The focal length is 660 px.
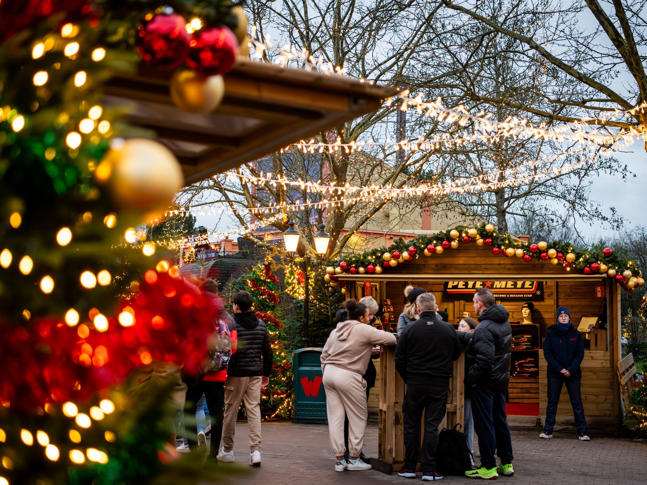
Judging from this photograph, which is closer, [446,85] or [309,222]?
[446,85]

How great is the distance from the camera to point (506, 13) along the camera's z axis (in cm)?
1451

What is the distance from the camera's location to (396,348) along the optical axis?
7.40m

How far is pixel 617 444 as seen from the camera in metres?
10.2

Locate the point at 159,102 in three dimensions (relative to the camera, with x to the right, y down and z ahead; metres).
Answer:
(-0.54, -0.46, 2.15)

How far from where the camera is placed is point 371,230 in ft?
104

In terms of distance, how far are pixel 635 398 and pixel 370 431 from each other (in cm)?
428

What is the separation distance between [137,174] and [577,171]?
65.9 ft

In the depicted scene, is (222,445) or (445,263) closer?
(222,445)

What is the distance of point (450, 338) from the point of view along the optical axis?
709 cm

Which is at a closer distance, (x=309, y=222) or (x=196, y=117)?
(x=196, y=117)

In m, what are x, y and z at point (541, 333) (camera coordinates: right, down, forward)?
(4.64, 1.93, 14.18)

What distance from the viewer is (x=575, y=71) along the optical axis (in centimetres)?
1327

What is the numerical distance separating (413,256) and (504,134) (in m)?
2.91

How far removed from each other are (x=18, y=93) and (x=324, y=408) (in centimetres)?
1087

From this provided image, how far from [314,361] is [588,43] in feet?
26.7

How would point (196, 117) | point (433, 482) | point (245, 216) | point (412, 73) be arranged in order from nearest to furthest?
point (196, 117), point (433, 482), point (412, 73), point (245, 216)

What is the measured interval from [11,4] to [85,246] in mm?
581

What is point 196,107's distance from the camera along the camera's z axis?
5.92 ft

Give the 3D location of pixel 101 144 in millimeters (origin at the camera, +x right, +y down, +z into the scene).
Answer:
(-505, -222, 1494)

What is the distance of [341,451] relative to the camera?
760 centimetres

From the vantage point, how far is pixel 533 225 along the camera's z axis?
135ft

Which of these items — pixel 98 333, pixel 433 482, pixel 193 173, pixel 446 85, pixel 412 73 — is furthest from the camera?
pixel 412 73
